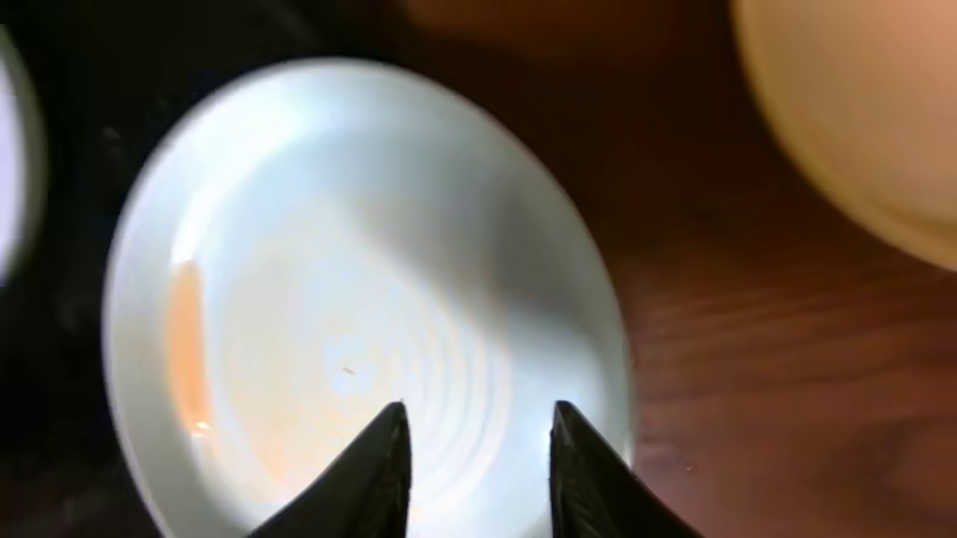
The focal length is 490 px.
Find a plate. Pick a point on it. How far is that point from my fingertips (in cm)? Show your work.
Where the fingertips would meet: pixel (473, 445), depth ≈ 9.5 cm
Plate: pixel (356, 269), depth ≈ 17.9 cm
Forward = object depth − fingertip depth = 17.9 − 9.5 = 8.4 cm
Right of the fingertips ≈ -4.3 cm
Down from the fingertips ≈ -3.4 cm
Distance = √(forward² + right² + down²) = √(8.4² + (-4.3)² + (-3.4)²) = 10.0 cm
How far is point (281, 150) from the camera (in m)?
0.18
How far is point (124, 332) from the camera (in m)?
0.19
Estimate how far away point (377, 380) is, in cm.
17.9
